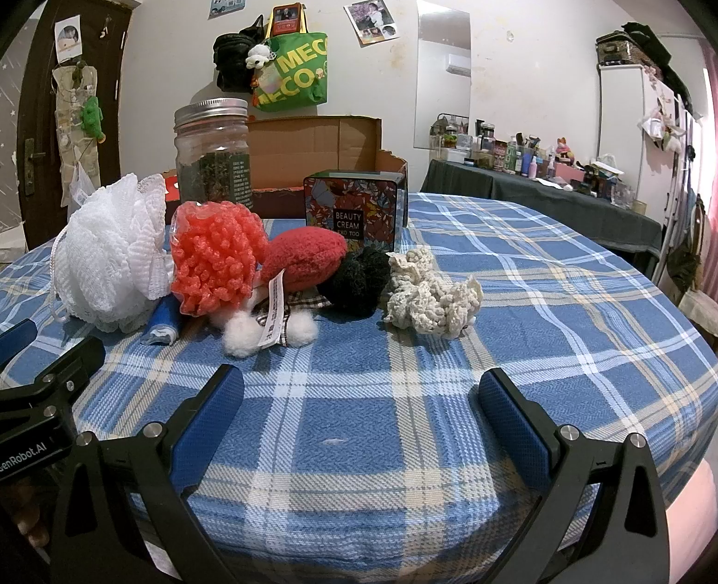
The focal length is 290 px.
Operator: Which sits closer to the camera, the counter seen at [548, 327] or the white tag seen at [274, 313], in this frame?
Robot: The white tag.
Operator: Please tell me the depth of point [341, 185] as seen from the camera.
Robot: Roughly 18.7cm.
Operator: Camera-wise, the orange pouf seen at [217, 255] or point [479, 94], which is closer?
Robot: The orange pouf seen at [217, 255].
Operator: I'm wondering how far the counter seen at [548, 327] is from the tin seen at [353, 211].
Robot: Roughly 15.0cm.
Operator: camera to the green bag seen at [293, 72] distance pls
Robot: Roughly 92.0cm.
